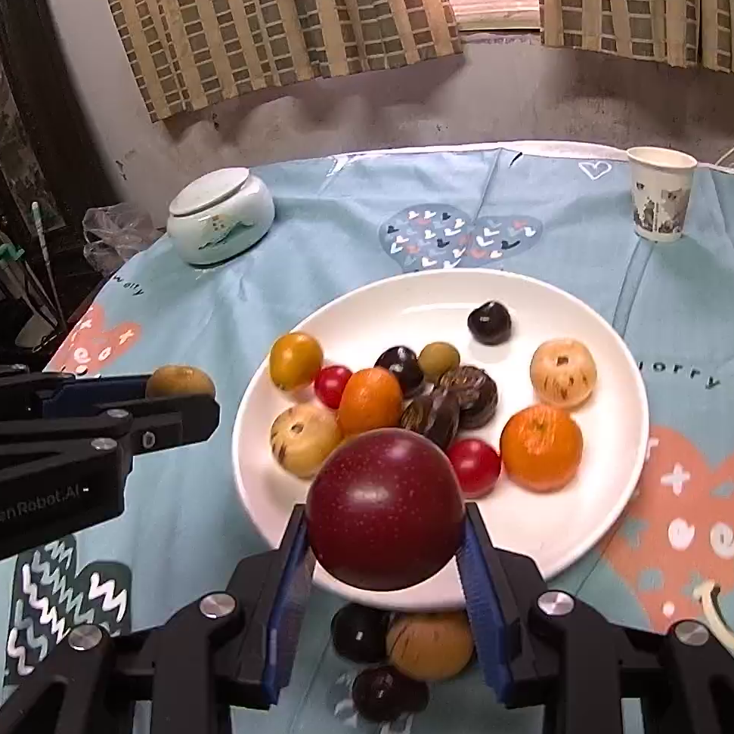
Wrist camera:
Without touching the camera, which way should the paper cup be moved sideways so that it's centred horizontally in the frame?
left
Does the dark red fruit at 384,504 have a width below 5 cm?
Yes
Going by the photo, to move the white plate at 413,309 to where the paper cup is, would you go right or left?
right
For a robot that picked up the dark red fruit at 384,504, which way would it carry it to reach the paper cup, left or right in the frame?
right
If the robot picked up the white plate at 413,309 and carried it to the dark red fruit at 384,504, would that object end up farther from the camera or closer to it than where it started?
closer
